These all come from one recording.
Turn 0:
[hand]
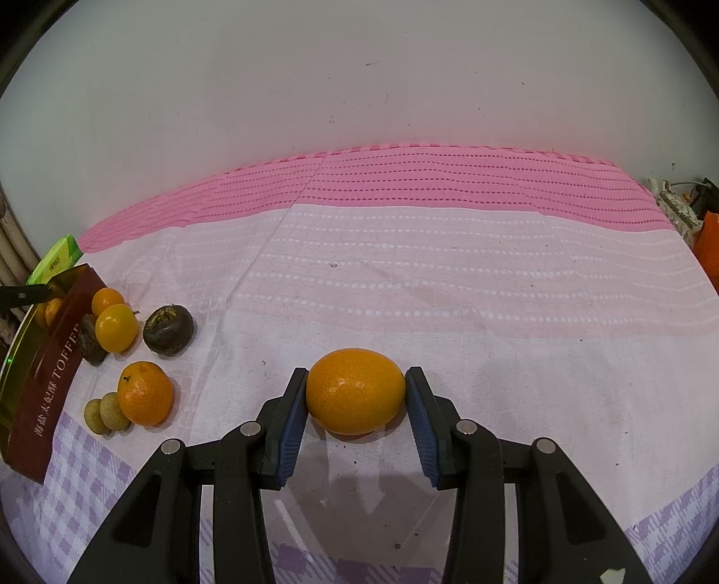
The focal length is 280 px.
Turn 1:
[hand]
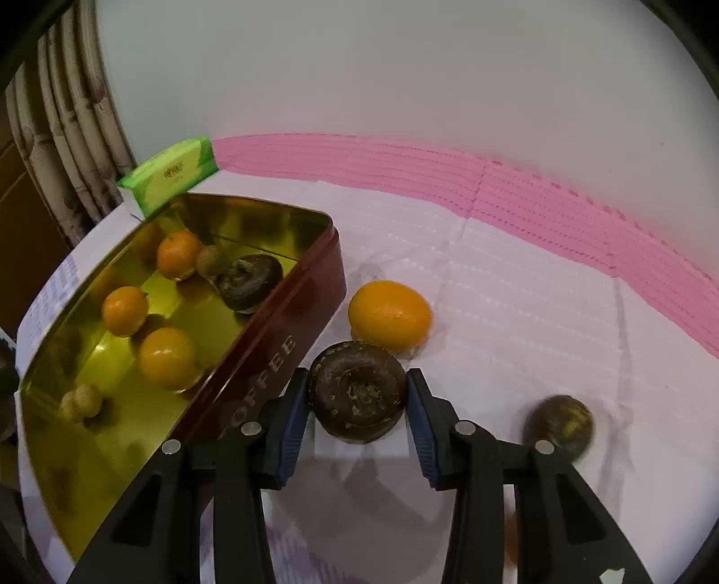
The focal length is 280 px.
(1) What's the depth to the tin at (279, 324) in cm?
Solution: 11.8 centimeters
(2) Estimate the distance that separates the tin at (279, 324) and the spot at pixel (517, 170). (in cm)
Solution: 33.1 centimeters
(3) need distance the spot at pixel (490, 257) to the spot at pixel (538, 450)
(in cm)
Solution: 15.5 centimeters
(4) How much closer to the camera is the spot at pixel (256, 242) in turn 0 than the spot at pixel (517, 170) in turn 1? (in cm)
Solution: 5.2 centimeters
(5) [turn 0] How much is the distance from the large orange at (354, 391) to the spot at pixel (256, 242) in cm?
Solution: 17.3 centimeters
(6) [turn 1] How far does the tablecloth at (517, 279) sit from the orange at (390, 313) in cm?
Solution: 10.9 centimeters
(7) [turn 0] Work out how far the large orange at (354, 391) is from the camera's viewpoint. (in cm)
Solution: 9.8 centimeters
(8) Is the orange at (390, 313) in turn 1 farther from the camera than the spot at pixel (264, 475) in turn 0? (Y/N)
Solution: Y
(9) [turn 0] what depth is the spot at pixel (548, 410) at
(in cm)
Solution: 10.4 centimeters
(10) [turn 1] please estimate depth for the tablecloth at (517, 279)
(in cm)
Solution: 17.2 centimeters
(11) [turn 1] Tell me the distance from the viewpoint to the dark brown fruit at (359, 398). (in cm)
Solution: 10.1 centimeters
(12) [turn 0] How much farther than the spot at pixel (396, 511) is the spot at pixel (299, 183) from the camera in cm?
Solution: 20.1 centimeters
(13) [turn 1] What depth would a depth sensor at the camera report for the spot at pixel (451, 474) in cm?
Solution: 6.2 centimeters
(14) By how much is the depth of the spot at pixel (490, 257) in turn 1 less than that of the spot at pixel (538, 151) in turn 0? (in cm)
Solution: 9.8 centimeters
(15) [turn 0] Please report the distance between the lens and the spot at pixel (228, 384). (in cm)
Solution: 13.5 centimeters
